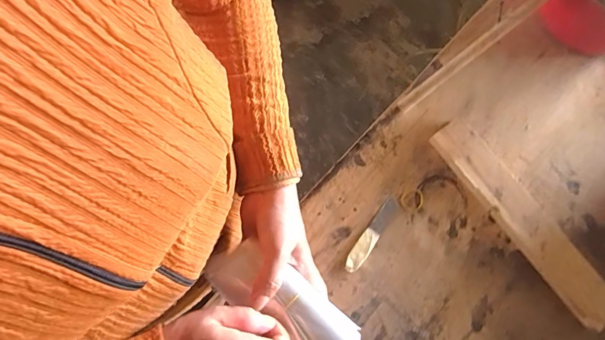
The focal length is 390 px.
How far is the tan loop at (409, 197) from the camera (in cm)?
51.5
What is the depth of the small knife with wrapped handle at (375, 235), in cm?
50.2
